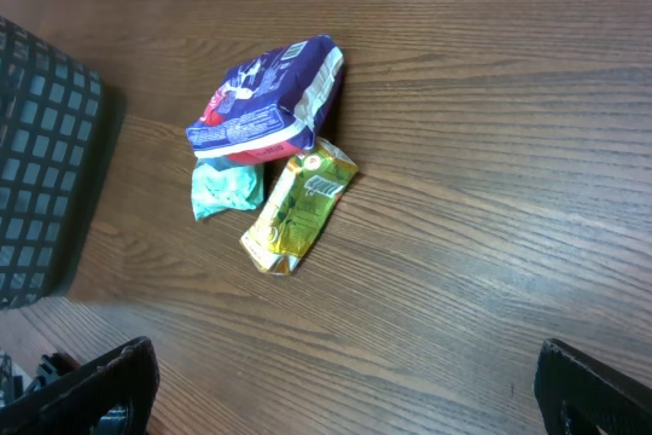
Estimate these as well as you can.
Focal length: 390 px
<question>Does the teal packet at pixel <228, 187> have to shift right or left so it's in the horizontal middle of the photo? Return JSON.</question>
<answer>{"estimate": "right"}</answer>
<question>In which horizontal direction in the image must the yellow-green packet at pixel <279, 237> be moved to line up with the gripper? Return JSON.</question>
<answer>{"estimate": "right"}</answer>
